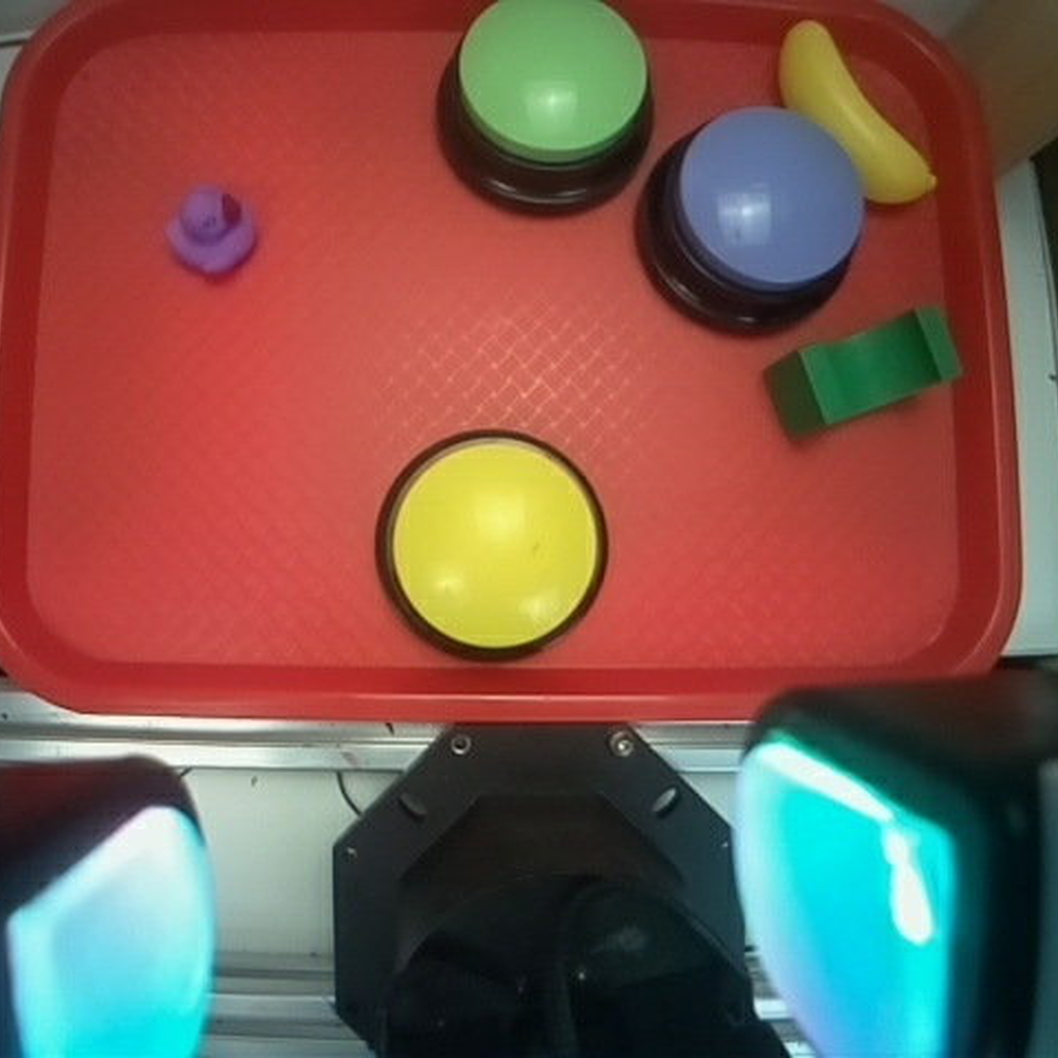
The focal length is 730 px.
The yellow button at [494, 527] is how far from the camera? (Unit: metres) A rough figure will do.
That's 0.25m.
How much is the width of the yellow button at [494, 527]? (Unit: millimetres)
About 79mm.
